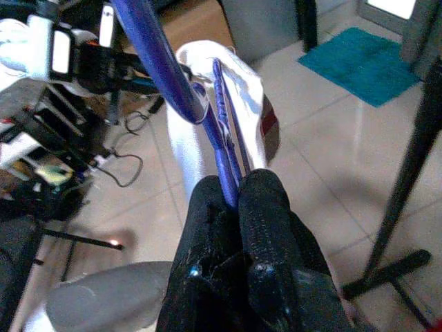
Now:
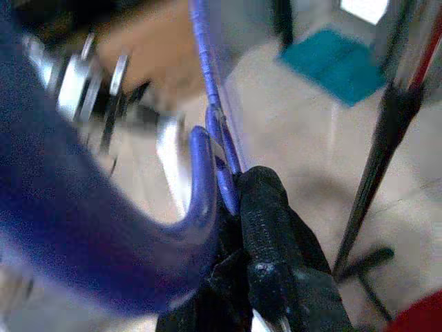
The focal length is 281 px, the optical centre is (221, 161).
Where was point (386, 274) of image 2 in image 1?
[421, 279]
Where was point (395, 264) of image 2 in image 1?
[431, 269]
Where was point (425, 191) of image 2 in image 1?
out of view
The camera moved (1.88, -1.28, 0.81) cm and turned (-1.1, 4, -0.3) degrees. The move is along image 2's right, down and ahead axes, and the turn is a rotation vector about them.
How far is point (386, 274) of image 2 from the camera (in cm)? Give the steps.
Same point in image 1: (421, 279)
Lens distortion: small
Without the rotation = (421, 279) rotated by (1.1, -4, 0.3) degrees = (391, 269)
Shift in x = 391 − 386 = 5 px, too small to triangulate
Estimated depth ≈ 82.1 cm
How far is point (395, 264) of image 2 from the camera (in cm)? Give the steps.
Same point in image 1: (431, 269)
Lens distortion: small
Without the rotation = (431, 269) rotated by (1.1, -4, 0.3) degrees = (400, 259)
Shift in x = 400 − 395 = 5 px, too small to triangulate
Estimated depth ≈ 83.0 cm
